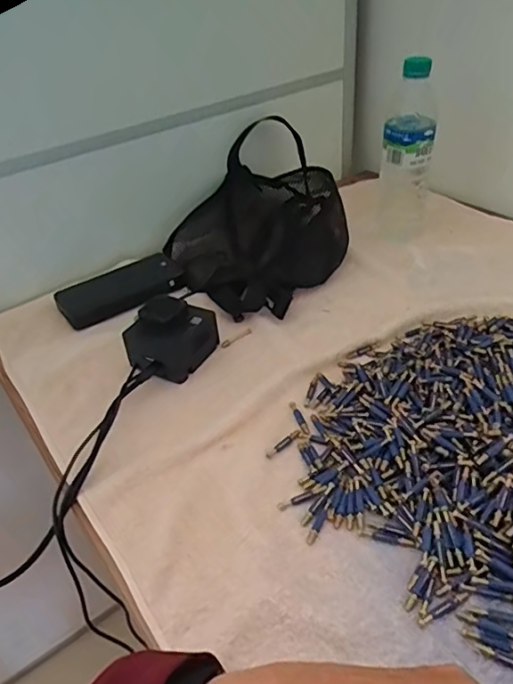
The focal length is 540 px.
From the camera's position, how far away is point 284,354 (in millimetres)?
567

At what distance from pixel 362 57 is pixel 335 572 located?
785 mm

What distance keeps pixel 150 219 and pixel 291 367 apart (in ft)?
1.454

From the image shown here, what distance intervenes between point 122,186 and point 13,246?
0.195m

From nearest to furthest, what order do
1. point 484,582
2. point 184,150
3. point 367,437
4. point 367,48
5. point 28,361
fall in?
point 484,582
point 367,437
point 28,361
point 184,150
point 367,48

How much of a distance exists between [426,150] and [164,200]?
1.268 ft

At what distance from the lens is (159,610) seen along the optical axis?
1.203ft

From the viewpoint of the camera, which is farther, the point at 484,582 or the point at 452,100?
the point at 452,100

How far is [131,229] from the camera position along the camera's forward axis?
2.905ft

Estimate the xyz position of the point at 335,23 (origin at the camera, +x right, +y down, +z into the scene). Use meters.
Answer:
(0.116, -0.467, 0.790)

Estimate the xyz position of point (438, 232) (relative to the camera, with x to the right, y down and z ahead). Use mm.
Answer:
(248, -150, 734)

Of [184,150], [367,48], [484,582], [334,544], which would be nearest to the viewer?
[484,582]

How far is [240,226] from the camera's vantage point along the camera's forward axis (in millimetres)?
783

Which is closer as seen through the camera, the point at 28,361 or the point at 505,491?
the point at 505,491

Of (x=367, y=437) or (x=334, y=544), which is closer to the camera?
(x=334, y=544)

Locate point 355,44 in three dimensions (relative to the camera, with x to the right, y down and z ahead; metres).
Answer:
(0.154, -0.460, 0.835)

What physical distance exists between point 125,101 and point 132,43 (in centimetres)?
6.7

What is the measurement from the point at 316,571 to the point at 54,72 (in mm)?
429

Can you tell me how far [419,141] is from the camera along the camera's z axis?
659 millimetres

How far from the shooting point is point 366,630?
345 mm

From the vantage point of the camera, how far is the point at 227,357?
581 millimetres

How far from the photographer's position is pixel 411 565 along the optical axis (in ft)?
1.235

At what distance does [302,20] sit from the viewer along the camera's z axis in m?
0.755
